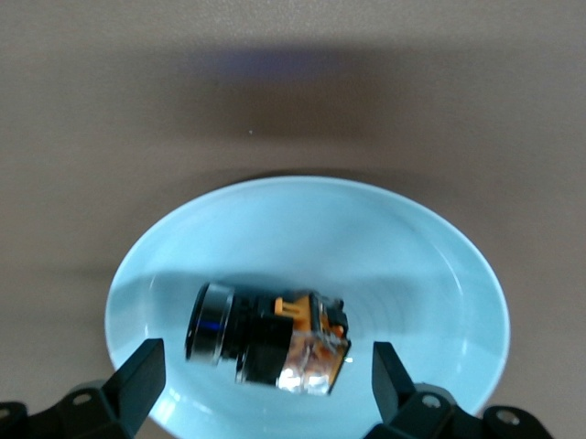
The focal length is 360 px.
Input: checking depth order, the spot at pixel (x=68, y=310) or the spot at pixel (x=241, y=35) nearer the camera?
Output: It's the spot at pixel (x=241, y=35).
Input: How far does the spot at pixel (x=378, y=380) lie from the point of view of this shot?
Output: Looks like 5 inches.
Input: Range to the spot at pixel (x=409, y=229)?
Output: Close to 6 inches.
